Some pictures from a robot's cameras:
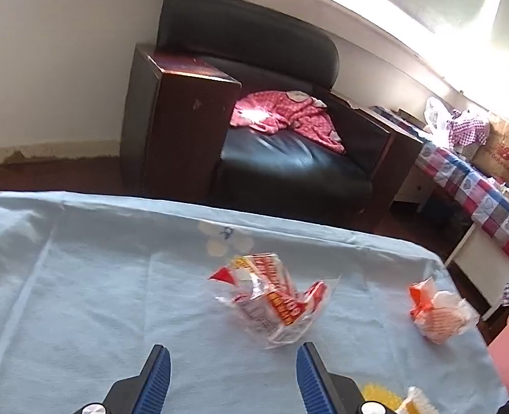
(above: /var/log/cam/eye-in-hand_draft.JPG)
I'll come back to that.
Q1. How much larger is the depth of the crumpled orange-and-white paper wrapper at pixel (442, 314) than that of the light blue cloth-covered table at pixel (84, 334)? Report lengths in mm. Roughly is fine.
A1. 82 mm

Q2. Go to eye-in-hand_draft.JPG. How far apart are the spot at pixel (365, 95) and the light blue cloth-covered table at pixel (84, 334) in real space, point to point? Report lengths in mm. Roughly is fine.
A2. 1925 mm

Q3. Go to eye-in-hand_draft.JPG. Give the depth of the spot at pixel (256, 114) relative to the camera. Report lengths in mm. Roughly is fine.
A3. 1072 mm

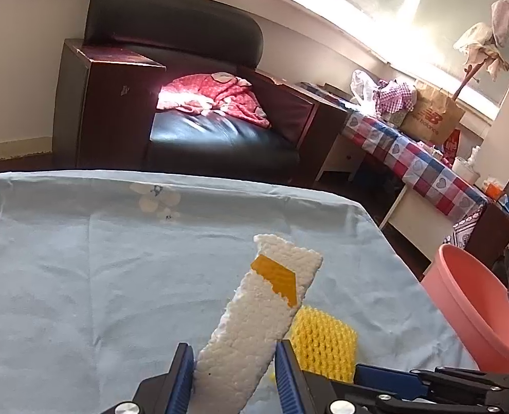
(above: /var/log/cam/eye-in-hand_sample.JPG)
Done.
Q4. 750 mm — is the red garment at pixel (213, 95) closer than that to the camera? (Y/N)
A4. N

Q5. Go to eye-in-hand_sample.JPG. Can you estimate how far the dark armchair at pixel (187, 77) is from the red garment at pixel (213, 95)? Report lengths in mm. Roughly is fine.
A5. 132 mm

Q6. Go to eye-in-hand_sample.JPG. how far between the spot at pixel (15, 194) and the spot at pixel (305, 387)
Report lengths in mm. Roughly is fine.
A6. 282 mm

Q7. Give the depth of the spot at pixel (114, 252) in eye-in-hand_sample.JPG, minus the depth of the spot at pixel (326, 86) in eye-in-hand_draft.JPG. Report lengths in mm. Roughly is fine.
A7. -1138 mm

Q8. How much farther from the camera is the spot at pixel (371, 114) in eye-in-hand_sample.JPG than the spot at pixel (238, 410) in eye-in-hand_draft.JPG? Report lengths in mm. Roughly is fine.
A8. 1626 mm

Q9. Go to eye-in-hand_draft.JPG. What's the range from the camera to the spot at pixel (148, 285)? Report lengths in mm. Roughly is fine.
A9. 218 mm

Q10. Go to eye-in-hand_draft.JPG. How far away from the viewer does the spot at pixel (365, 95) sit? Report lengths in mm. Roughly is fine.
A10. 1752 mm

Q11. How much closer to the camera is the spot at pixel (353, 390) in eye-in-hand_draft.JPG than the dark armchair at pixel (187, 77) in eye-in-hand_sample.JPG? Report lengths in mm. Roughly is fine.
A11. 1087 mm

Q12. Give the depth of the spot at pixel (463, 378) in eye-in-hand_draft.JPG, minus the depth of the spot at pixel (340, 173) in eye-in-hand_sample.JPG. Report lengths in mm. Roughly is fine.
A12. -1934 mm

